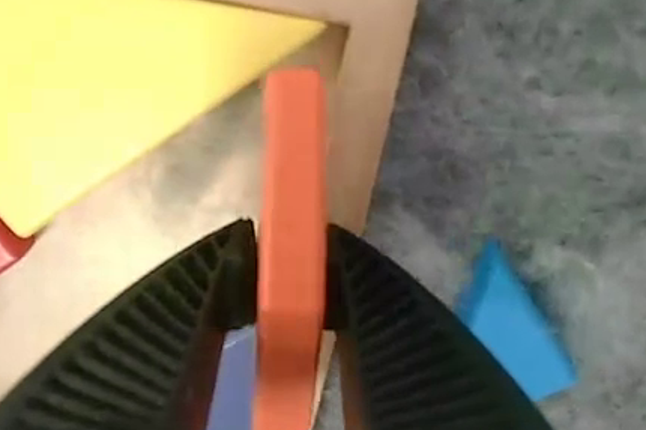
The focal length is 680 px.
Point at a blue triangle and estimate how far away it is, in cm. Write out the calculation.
Position in the image: (510, 325)
Endpoints: (472, 268), (553, 394)
Apparent size = √((553 − 472)² + (394 − 268)²) = 150 px
Physical size ≈ 2.9 cm
Depth = focal length × physical size ÷ apparent size = 680 × 2.9 ÷ 150 = 13.1 cm
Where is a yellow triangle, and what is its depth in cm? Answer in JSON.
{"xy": [57, 84], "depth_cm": 12.0}
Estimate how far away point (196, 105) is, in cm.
11.8
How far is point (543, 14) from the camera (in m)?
0.120
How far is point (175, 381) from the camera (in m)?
0.089
